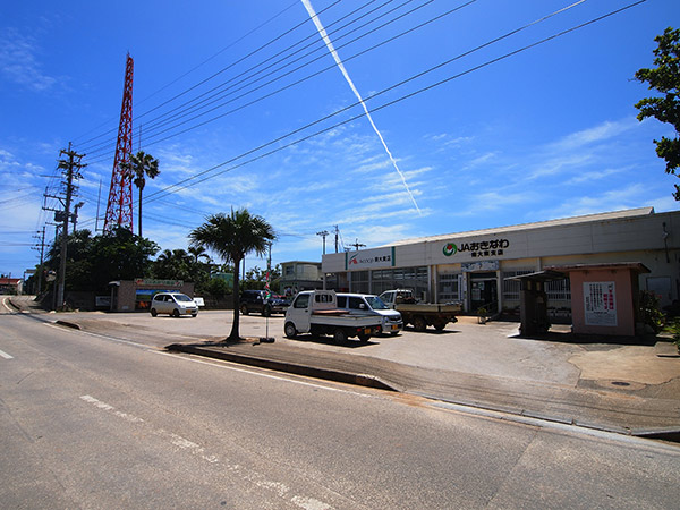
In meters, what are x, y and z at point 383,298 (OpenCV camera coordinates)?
(2.61, 2.61, 23.77)

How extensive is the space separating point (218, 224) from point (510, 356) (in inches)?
432

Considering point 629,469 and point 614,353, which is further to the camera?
point 614,353

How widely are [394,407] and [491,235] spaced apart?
24.9m

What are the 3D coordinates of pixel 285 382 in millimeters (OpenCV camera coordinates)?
(-1128, 2616, 8164)

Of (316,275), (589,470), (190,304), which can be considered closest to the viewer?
(589,470)

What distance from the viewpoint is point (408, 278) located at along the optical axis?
112 feet

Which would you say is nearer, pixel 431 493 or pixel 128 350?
pixel 431 493

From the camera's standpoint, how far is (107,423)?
543cm

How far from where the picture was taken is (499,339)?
16.5 metres

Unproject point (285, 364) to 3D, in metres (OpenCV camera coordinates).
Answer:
(-1.36, 2.71, 9.85)

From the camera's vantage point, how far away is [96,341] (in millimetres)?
15250

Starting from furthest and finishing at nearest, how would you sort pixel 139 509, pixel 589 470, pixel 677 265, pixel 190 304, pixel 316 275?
1. pixel 316 275
2. pixel 190 304
3. pixel 677 265
4. pixel 589 470
5. pixel 139 509

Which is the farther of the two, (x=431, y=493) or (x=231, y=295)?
(x=231, y=295)

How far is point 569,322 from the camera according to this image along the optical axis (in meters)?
22.2

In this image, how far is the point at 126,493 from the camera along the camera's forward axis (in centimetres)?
352

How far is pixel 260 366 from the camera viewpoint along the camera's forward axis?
10391 millimetres

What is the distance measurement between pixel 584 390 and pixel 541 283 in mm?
11857

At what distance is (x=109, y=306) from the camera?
40.6 meters

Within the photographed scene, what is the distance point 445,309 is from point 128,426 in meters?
15.4

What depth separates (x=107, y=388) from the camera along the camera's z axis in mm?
7430

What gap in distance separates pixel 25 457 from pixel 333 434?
3.44m

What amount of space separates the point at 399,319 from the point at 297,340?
15.3 ft
